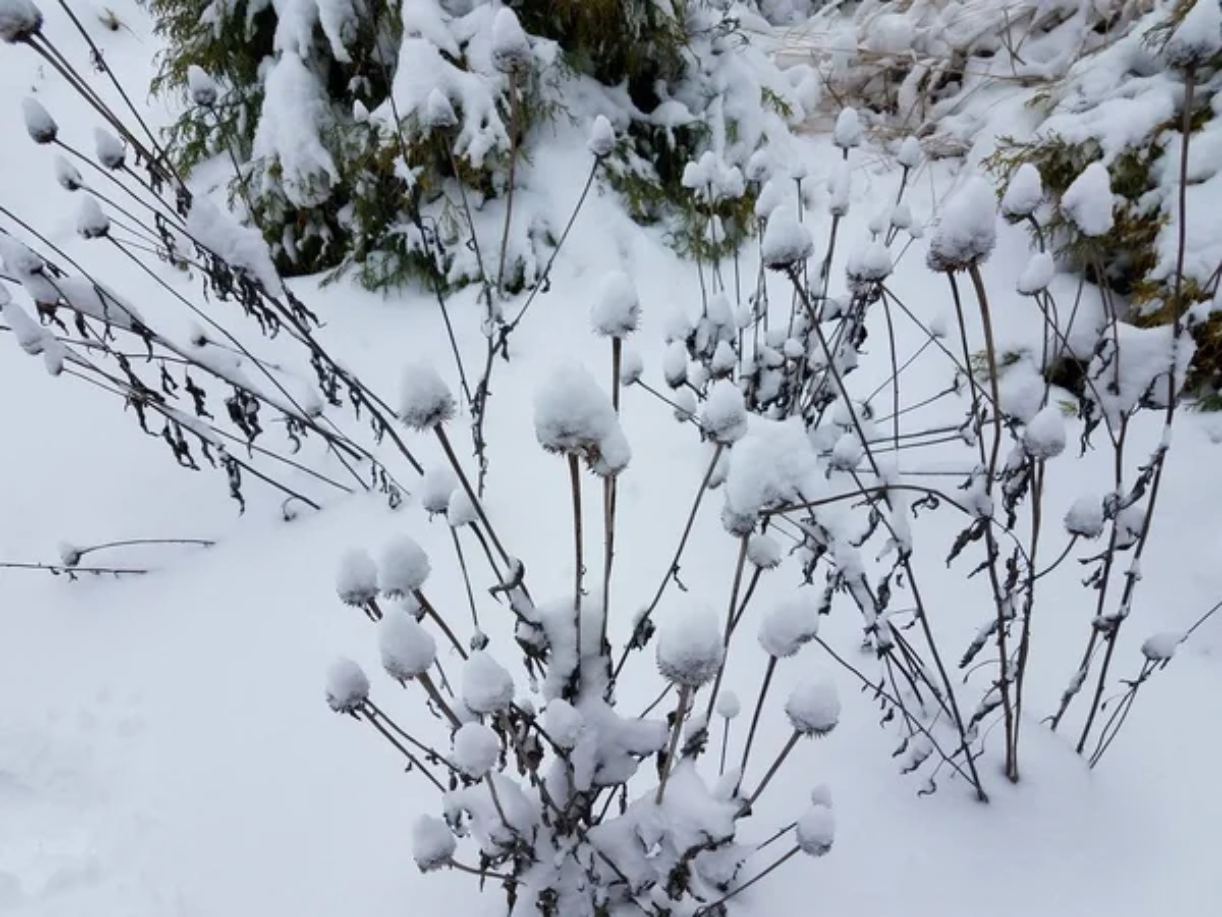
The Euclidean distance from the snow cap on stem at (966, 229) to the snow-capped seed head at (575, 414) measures 283 mm.
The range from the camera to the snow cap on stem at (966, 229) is 629 mm.
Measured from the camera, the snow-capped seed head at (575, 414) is 562 mm away.
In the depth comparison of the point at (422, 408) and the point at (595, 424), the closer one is the point at (595, 424).
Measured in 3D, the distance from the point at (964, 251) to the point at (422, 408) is 366 mm.
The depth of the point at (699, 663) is 603 mm.
